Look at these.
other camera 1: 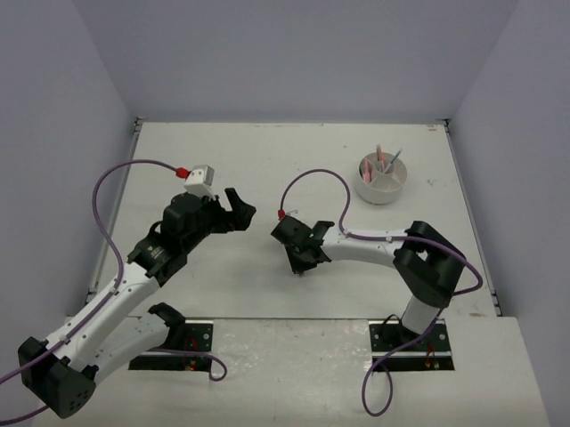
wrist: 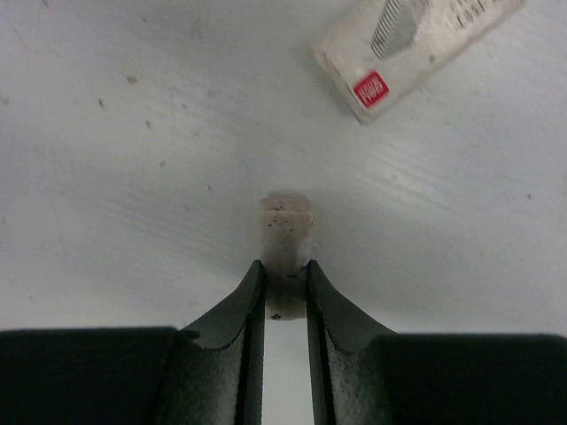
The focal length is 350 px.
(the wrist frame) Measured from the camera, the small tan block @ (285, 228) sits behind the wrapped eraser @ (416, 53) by 30 mm.
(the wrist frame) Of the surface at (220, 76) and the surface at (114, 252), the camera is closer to the surface at (220, 76).
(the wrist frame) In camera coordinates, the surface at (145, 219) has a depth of 148 mm.
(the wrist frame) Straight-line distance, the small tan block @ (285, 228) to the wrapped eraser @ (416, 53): 70 mm.
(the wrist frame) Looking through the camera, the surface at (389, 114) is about 123 mm away.
